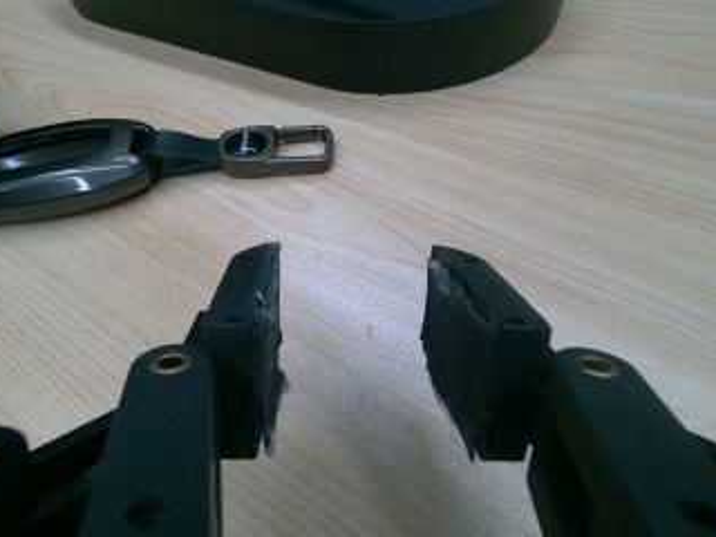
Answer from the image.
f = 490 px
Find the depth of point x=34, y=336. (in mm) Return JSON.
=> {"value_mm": 138}
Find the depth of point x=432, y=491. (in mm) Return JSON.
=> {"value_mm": 110}
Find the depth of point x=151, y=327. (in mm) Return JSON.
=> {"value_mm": 138}
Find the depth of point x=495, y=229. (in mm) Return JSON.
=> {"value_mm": 155}
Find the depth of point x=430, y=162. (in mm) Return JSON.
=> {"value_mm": 175}
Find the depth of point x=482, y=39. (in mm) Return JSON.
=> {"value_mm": 187}
